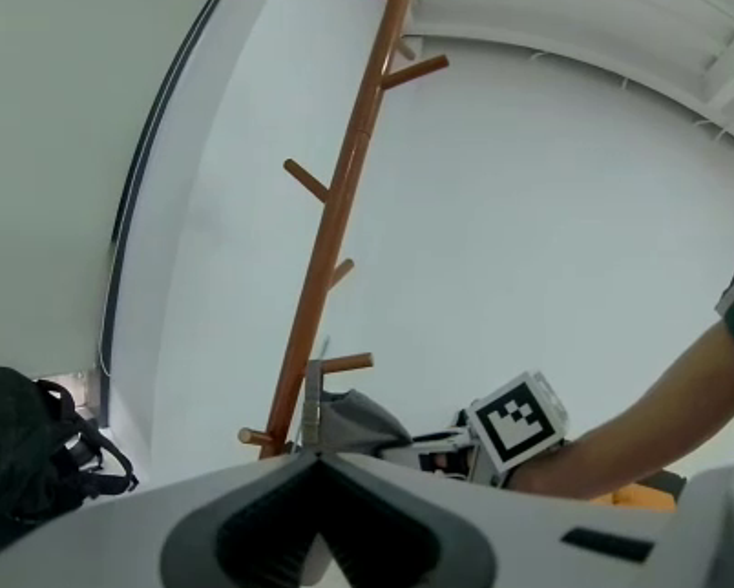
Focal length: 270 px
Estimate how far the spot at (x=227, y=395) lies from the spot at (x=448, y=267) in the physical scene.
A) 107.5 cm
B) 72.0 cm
A) 107.5 cm
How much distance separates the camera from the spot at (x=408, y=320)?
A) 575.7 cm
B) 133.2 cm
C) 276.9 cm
B) 133.2 cm
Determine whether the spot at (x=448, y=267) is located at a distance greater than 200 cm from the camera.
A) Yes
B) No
B) No
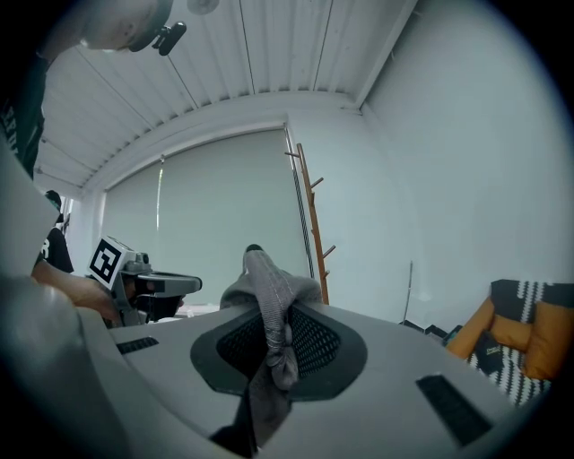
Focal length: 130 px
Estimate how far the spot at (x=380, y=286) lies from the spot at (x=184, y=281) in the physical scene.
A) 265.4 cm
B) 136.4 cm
B) 136.4 cm
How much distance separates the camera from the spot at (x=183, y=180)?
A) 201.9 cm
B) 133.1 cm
B) 133.1 cm
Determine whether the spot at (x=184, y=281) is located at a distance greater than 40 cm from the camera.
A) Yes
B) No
B) No
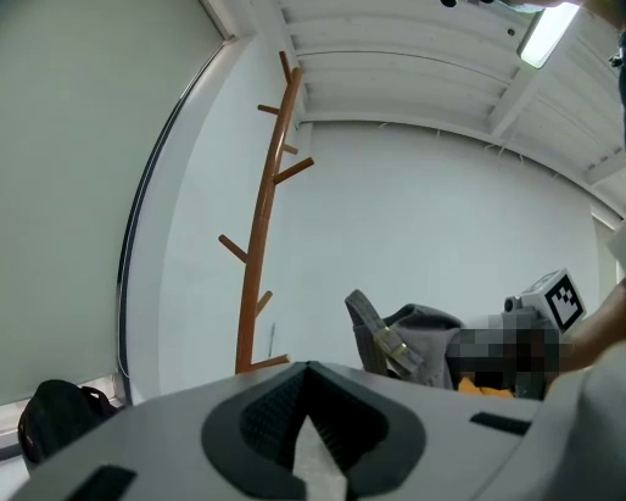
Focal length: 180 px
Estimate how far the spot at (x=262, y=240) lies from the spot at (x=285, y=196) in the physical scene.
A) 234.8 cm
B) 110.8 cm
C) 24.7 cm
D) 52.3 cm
B) 110.8 cm
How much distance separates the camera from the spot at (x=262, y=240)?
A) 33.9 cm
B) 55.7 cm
A) 33.9 cm
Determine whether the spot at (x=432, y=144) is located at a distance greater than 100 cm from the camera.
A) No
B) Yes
B) Yes
